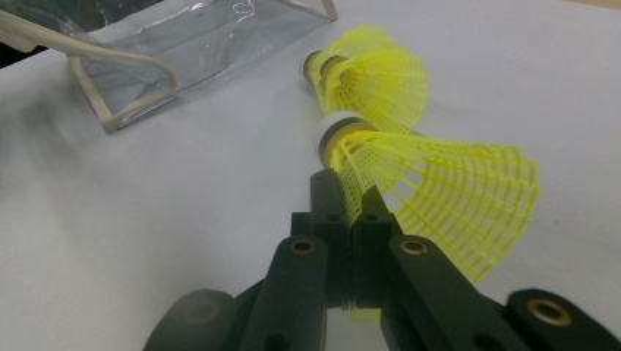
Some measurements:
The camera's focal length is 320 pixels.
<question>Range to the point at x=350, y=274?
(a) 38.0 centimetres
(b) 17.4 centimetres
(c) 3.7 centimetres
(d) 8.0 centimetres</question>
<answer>(d)</answer>
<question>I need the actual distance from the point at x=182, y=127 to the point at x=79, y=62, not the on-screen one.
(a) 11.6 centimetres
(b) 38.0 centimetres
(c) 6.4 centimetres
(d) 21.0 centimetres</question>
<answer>(d)</answer>
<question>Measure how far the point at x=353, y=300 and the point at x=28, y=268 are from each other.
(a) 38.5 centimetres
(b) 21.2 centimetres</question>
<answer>(b)</answer>
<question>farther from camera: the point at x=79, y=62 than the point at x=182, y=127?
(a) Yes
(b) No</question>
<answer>(a)</answer>
